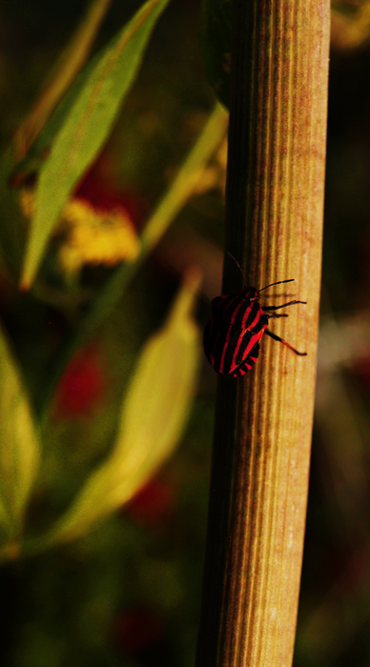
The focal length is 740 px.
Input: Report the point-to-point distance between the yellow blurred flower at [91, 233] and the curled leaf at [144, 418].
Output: 3 cm.
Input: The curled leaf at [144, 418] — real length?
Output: 4 cm.
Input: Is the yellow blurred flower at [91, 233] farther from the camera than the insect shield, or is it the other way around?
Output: The yellow blurred flower.
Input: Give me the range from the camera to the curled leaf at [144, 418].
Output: 11 cm.
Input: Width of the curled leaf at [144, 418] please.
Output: 1 cm.
